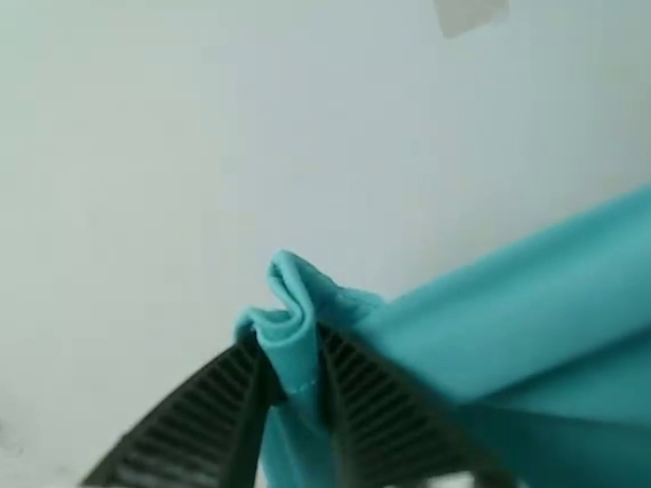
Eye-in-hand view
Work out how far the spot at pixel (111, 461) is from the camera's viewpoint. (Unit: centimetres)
It's roughly 8.4 centimetres from the lens.

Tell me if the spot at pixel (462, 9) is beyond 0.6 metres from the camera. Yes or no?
no

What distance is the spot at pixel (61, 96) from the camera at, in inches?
The camera is 15.0 inches from the spot at pixel (61, 96).

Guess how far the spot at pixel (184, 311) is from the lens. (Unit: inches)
About 18.6 inches.

